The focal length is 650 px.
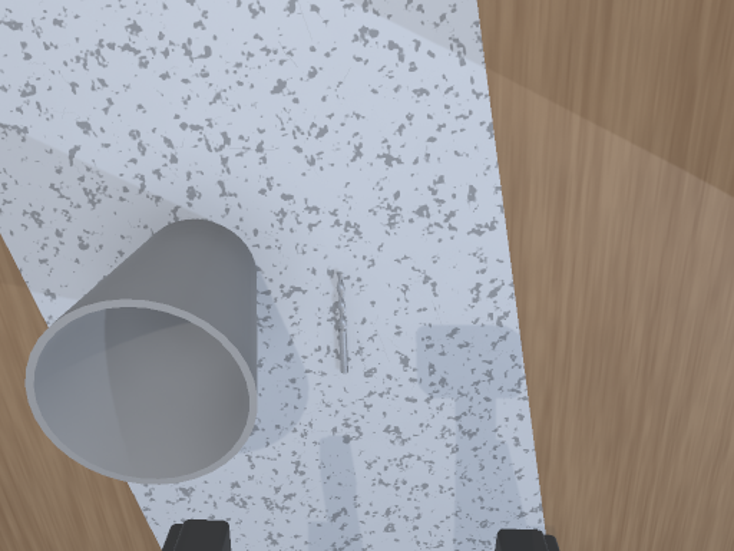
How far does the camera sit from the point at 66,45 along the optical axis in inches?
11.21

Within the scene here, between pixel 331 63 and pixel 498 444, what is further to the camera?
pixel 498 444

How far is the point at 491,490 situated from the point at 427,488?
0.040m

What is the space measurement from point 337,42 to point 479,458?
0.255 m

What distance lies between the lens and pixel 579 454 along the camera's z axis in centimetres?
40.3

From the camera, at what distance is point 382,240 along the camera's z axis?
331 mm

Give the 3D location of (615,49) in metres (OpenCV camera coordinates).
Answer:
(0.113, -0.103, 0.296)

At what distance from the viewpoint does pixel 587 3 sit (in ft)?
0.942

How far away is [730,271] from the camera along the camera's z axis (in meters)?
0.350

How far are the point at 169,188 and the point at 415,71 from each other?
0.129 meters

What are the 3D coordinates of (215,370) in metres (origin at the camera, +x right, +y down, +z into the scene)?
(-0.071, 0.045, 0.306)

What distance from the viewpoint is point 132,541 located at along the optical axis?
0.422 m

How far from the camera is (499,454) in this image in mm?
397

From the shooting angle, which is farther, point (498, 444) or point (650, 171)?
point (498, 444)

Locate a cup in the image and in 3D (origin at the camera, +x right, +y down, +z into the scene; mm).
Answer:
(155, 363), at (-100, 42, 309)

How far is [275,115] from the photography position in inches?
11.87

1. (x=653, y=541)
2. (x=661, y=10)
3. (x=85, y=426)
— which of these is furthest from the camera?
(x=653, y=541)

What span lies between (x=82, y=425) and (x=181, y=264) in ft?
0.247
